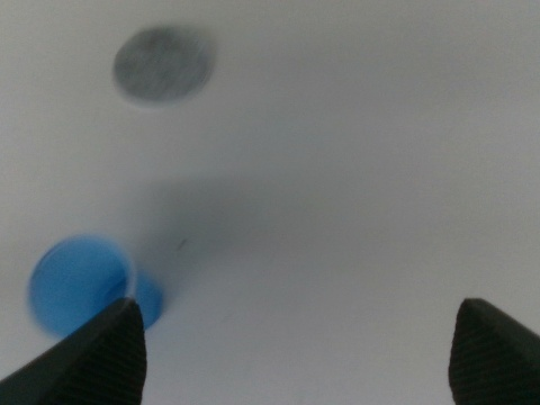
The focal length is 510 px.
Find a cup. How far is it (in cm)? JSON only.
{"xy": [84, 285], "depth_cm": 35.6}
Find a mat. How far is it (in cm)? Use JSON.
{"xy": [163, 64], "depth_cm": 46.1}
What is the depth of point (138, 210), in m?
0.410
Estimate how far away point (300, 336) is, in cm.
35.1
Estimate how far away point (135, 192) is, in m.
0.417
